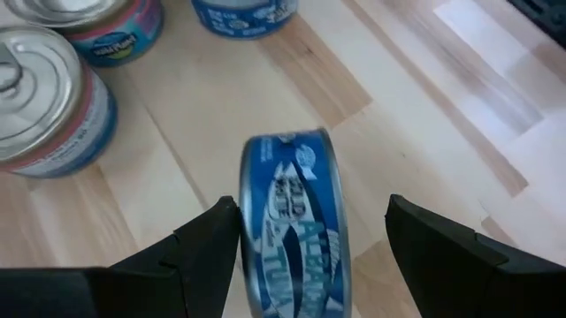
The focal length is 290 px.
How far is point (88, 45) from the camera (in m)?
0.182
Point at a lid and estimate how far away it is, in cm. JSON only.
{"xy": [40, 64], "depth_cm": 16.0}
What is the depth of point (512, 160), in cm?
18.3
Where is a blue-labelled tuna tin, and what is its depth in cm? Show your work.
Pixel: (295, 250)
Endpoints: (243, 228), (346, 222)
Size in the image = sqrt((346 - 243)**2 + (228 - 222)**2) = 103 px
Real size ~ 3.4 cm
Depth = focal length * real size / size in the image = 290 * 3.4 / 103 = 9.6 cm
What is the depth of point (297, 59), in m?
0.208
